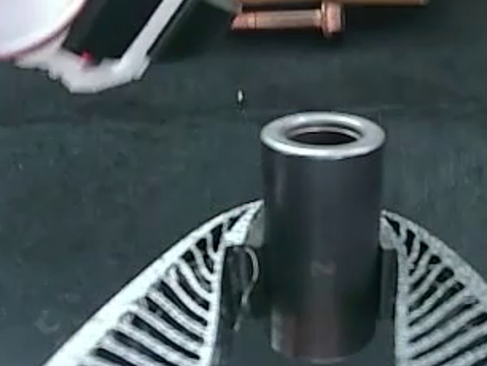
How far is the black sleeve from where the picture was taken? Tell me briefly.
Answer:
About 11.4 cm from the camera.
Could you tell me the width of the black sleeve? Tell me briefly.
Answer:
Somewhere near 1.9 cm.
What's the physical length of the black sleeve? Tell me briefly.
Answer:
Looks like 4.2 cm.
